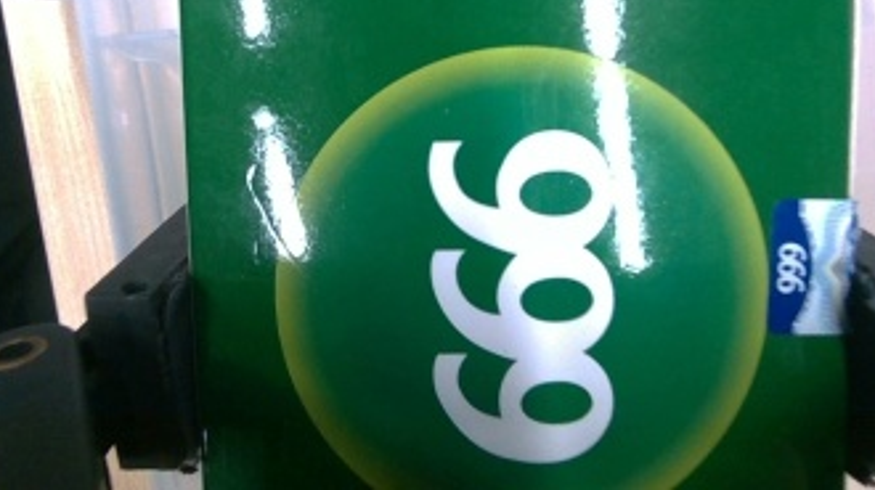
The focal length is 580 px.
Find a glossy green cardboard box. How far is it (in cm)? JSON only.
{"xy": [518, 88], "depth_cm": 6.3}
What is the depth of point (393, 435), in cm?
6.8
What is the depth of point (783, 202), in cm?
6.6
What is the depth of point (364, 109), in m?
0.064
